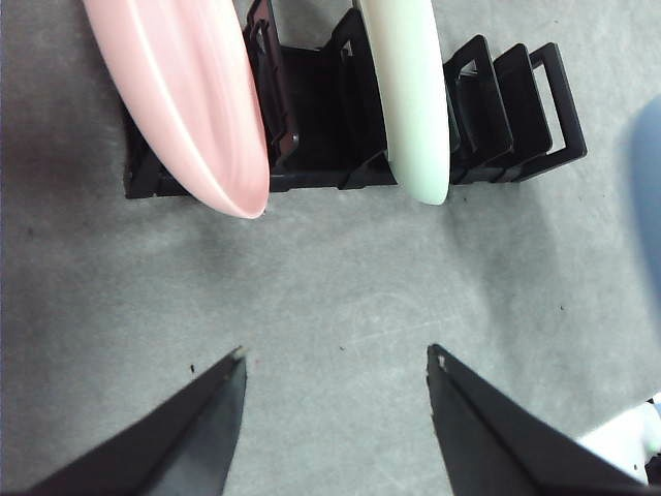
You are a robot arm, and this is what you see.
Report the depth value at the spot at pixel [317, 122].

I'd say 0.378 m.

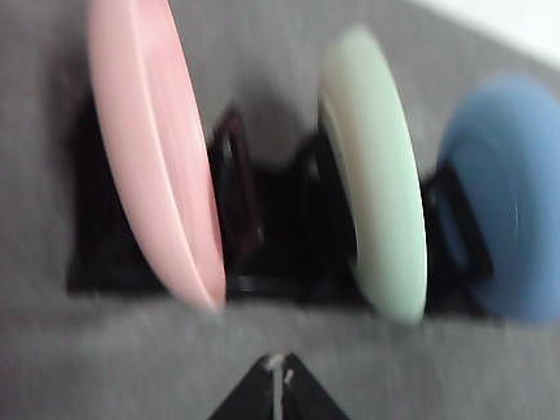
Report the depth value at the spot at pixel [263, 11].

I'd say 0.606 m.

